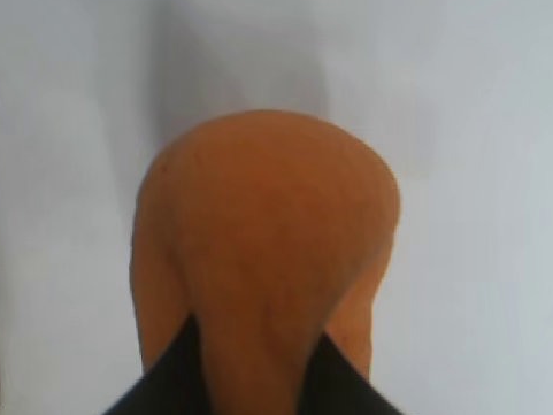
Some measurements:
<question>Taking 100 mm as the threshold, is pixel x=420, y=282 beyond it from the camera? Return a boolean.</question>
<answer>True</answer>
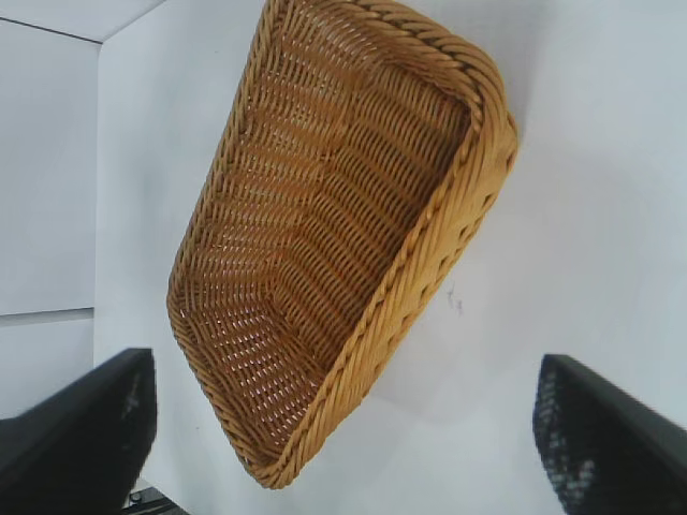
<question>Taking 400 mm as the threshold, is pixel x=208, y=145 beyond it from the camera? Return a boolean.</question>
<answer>True</answer>
